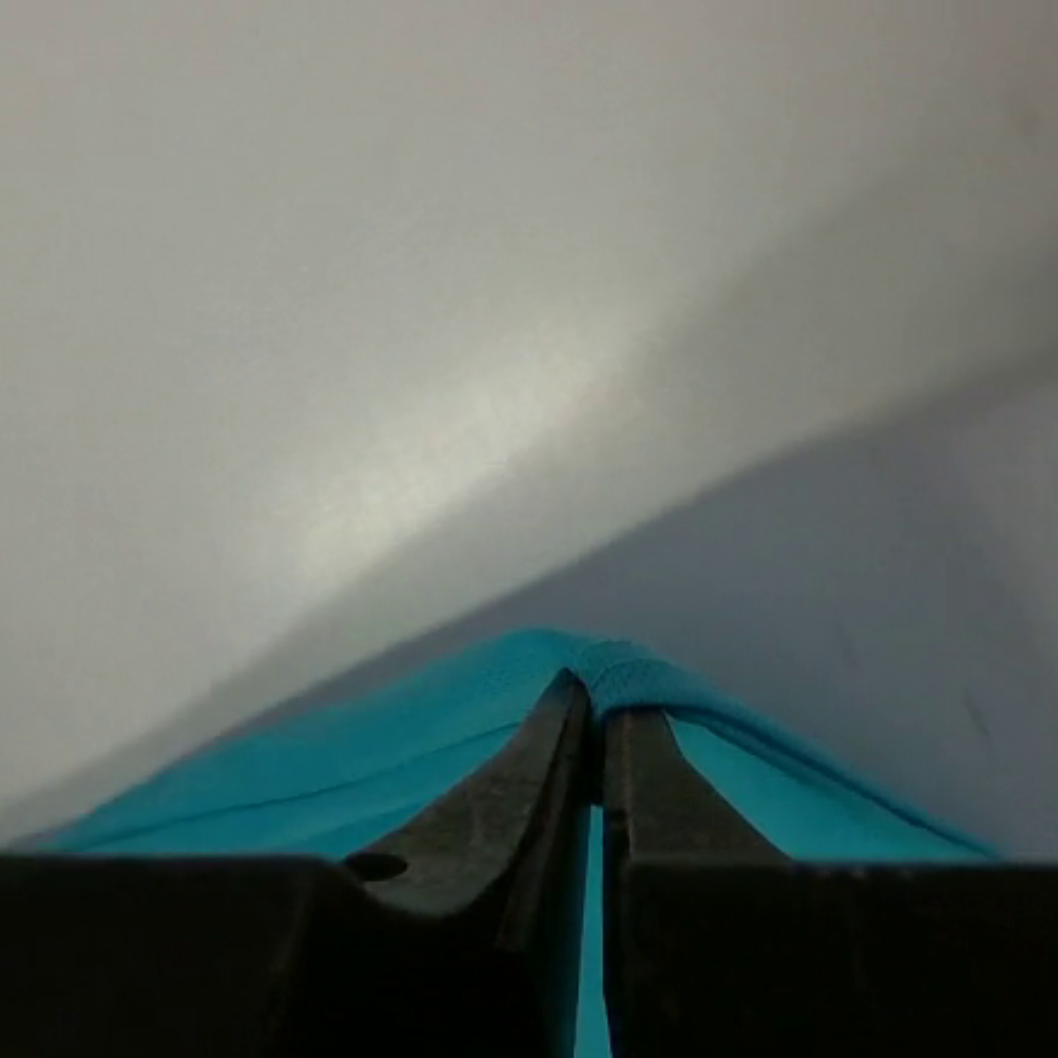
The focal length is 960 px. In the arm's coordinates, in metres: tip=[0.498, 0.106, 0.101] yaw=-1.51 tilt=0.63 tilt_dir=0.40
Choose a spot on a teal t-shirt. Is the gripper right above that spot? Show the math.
Teal t-shirt: at (330, 775)
Where the gripper would land: (699, 557)
Offset right in the image: about -0.103 m
Offset up in the image: about -0.070 m
Image right, in the arm's axes = (cos(yaw), sin(yaw)) = (cos(-1.51), sin(-1.51)) = (0.061, -0.998)
Image up, in the arm's axes = (-sin(yaw), cos(yaw)) = (0.998, 0.061)
Move = offset right * image right + offset up * image up = -0.103 * (0.061, -0.998) + (-0.070) * (0.998, 0.061) = (-0.076, 0.099) m
New position = tip + move = (0.498, 0.106) + (-0.076, 0.099) = (0.422, 0.205) m
Distance to move = sqrt((-0.076)^2 + 0.099^2) = 0.125 m
Lined up (within 0.02 m)? 0.125 >= 0.02, so no
